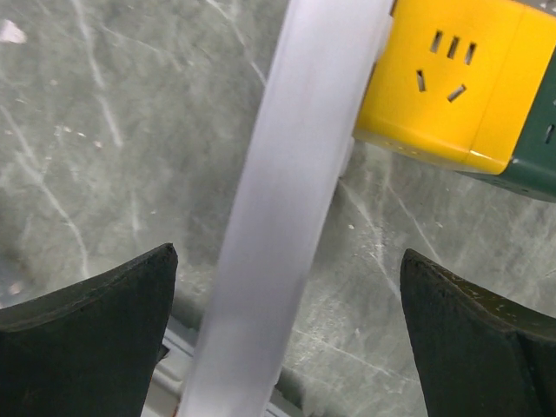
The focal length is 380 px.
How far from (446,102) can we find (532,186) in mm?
55

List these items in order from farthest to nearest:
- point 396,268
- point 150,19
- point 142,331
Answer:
point 396,268 → point 150,19 → point 142,331

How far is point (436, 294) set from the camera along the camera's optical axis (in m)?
0.105

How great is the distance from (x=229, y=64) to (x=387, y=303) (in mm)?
155

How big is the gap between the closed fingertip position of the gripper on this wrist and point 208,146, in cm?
7.9

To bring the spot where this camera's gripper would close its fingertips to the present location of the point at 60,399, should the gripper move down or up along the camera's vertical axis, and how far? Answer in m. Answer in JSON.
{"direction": "down", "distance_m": 0.022}

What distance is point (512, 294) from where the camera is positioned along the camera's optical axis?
0.212m

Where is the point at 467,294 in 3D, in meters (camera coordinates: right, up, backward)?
(0.049, -0.022, -0.094)

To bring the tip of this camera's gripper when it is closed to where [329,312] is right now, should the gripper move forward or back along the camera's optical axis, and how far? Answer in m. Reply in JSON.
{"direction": "forward", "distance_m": 0.062}

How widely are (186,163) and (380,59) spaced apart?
0.110 m

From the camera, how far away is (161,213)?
0.200 m

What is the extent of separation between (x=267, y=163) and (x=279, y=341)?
60 mm

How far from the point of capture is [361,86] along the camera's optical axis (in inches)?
4.54

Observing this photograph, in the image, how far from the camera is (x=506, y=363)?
6.8 centimetres

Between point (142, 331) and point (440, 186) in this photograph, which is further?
point (440, 186)

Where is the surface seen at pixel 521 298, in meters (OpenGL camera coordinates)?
(0.146, -0.054, -0.213)

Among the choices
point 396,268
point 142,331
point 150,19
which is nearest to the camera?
point 142,331

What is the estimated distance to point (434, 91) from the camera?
129mm

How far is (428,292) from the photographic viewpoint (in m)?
0.112

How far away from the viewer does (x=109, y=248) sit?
0.203 metres

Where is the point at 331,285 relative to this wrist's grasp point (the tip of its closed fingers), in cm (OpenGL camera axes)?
(2.6, -2.5, -5.9)

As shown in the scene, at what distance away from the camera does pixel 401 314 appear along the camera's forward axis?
0.213 metres

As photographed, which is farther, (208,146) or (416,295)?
(208,146)

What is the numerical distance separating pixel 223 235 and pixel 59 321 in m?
0.124

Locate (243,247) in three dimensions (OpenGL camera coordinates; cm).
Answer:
(-1.1, -1.2, -12.2)

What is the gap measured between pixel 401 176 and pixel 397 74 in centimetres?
8.0

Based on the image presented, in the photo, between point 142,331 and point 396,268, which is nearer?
point 142,331
